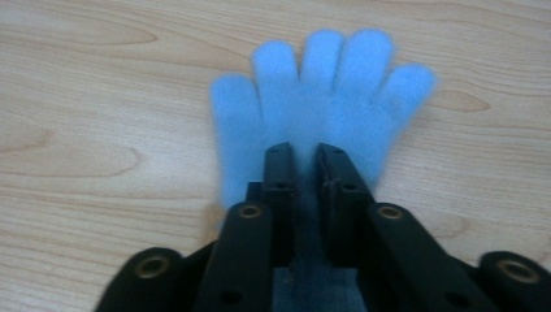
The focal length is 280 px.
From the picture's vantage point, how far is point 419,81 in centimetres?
11.4

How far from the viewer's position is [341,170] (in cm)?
8.2

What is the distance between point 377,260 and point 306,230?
29 mm

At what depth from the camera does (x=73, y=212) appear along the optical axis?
10.9cm

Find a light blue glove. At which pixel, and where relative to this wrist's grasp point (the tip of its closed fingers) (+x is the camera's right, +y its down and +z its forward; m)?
[325,98], offset (0.011, -0.029, -0.001)

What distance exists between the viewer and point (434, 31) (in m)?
0.146

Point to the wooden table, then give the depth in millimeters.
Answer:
(98, 130), 122 millimeters

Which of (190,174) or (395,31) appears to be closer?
(190,174)

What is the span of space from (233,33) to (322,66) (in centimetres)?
5.5

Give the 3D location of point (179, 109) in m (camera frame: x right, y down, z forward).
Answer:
(-0.043, -0.021, 0.127)

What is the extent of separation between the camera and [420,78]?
0.115 metres

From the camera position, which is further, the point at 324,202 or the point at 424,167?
the point at 424,167

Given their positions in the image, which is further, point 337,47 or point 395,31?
point 395,31

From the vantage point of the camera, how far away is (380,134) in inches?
3.98

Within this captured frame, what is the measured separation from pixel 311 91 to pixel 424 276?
0.078 meters

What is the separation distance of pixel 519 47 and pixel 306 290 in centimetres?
16.1

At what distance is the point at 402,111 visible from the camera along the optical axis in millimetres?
107

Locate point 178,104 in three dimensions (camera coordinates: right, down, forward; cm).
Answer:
(-4.4, -2.3, 12.8)

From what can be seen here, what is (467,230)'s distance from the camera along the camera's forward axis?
0.355 feet
